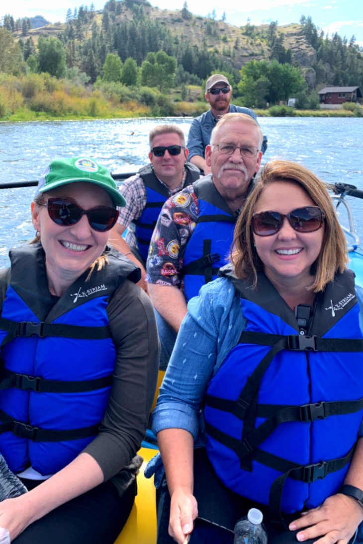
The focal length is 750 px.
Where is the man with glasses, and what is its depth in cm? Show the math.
Position in the image: (201, 224)
Opposite edges: (161, 367), (248, 115)
Apparent size = √((248 - 161)² + (367 - 115)²) = 267 px
Real size ≈ 88.1 cm
Distance = focal length · real size / apparent size = 750 · 88.1 / 267 = 247.5 cm
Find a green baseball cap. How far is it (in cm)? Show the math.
Position in the image: (79, 174)
Opposite edges: (45, 171), (115, 184)
Apparent size = √((115 - 45)² + (184 - 171)²) = 71 px
Real size ≈ 17.0 cm
Distance = focal length · real size / apparent size = 750 · 17.0 / 71 = 179.6 cm
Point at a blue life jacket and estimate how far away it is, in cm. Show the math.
Position in the image: (207, 238)
Opposite edges: (194, 296), (209, 174)
Apparent size = √((209 - 194)² + (296 - 174)²) = 123 px
Real size ≈ 40.0 cm
Distance = focal length · real size / apparent size = 750 · 40.0 / 123 = 243.9 cm
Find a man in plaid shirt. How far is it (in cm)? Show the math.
Position in the image: (152, 191)
Opposite edges: (126, 253), (178, 127)
Apparent size = √((178 - 126)² + (253 - 127)²) = 136 px
Real size ≈ 58.8 cm
Distance = focal length · real size / apparent size = 750 · 58.8 / 136 = 324.3 cm
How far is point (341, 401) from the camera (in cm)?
169.9
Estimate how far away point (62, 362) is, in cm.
179.7
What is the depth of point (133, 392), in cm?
178.8
